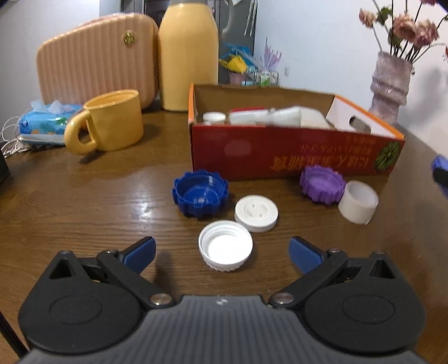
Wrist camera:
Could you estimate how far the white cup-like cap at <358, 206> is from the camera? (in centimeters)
Maybe 18.2 centimeters.
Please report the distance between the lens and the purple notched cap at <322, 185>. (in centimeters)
About 22.0 centimeters.
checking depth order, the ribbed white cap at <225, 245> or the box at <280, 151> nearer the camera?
The ribbed white cap is in front.
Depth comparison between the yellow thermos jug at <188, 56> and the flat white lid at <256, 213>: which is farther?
Looks like the yellow thermos jug.
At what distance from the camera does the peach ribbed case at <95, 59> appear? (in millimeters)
Approximately 323 millimeters.
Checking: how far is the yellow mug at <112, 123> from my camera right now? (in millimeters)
That's 270 millimeters.
